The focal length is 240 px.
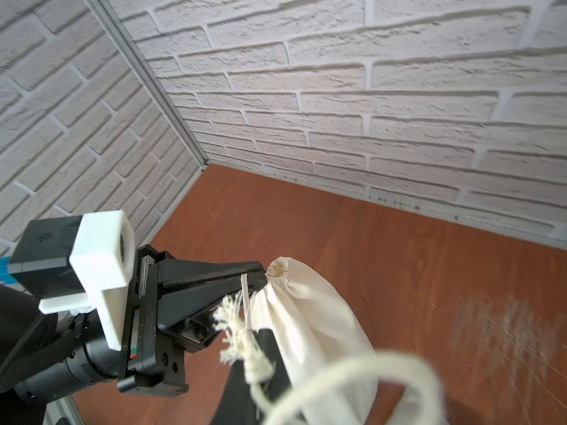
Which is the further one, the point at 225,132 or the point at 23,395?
the point at 225,132

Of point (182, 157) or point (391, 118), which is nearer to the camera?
point (391, 118)

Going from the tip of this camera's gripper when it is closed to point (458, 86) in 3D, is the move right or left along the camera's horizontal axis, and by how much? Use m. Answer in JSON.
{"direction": "right", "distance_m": 0.255}

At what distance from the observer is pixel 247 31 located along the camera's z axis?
1.412ft

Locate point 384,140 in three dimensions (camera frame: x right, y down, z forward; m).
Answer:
(0.193, -0.131, 0.483)

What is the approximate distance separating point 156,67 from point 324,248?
63.5 cm

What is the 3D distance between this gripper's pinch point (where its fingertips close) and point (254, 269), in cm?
10.4

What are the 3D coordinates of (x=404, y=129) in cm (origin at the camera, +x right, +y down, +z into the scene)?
(21.3, -13.8, 45.0)

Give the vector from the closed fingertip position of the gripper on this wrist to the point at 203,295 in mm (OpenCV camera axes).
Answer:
(-50, 8, 76)

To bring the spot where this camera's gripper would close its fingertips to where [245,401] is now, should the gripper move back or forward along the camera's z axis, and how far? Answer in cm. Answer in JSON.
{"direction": "back", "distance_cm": 3.4}

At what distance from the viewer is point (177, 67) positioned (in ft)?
1.93

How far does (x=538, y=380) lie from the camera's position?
0.38 meters

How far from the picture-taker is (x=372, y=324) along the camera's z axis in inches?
18.16

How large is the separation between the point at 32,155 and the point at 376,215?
2.682ft

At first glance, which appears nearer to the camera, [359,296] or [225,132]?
[359,296]

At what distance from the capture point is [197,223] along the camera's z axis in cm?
71.6

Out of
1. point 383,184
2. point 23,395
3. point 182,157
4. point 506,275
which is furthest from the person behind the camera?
point 182,157

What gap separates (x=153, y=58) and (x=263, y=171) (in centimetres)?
41.5

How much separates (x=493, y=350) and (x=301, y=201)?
434 mm

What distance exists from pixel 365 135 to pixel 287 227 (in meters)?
0.27

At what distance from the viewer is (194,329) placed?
0.18 metres

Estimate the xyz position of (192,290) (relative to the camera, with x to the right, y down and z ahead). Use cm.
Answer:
(-6.8, 5.5, 17.3)

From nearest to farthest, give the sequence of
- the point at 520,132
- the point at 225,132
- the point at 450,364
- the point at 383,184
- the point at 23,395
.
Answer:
the point at 23,395
the point at 520,132
the point at 450,364
the point at 383,184
the point at 225,132

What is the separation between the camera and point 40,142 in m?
0.51

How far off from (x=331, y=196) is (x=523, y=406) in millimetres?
443

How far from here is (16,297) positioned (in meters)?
0.14

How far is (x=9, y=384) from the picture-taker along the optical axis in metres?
0.15
